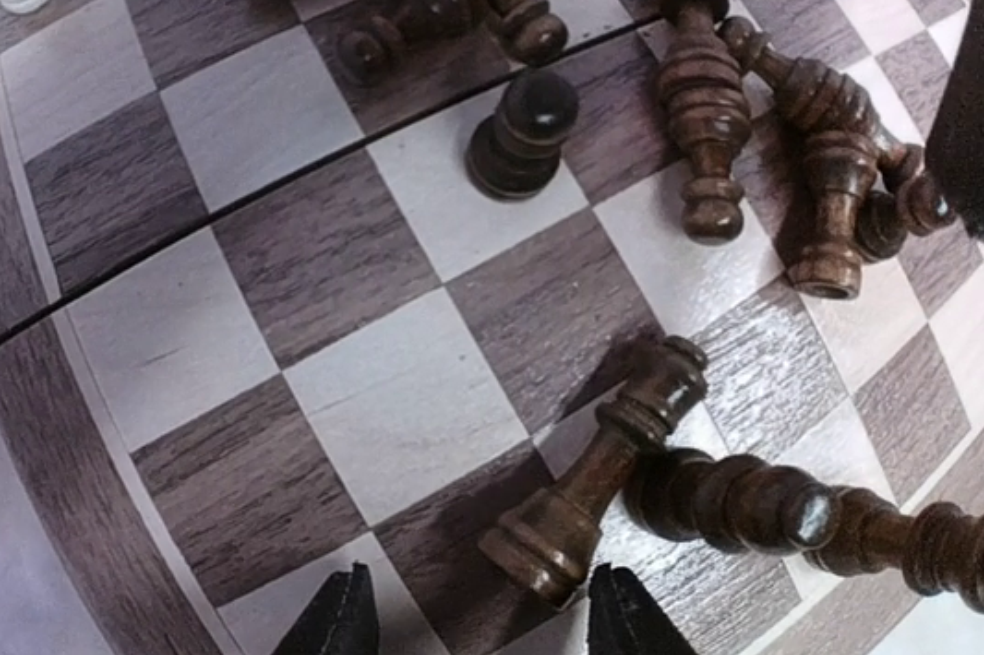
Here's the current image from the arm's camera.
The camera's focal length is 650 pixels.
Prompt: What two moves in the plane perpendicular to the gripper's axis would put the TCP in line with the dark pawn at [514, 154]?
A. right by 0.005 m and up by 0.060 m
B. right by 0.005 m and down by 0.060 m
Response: A

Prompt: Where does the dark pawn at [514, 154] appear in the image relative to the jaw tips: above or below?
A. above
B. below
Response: A

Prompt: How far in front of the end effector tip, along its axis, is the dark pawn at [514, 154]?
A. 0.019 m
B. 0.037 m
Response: B

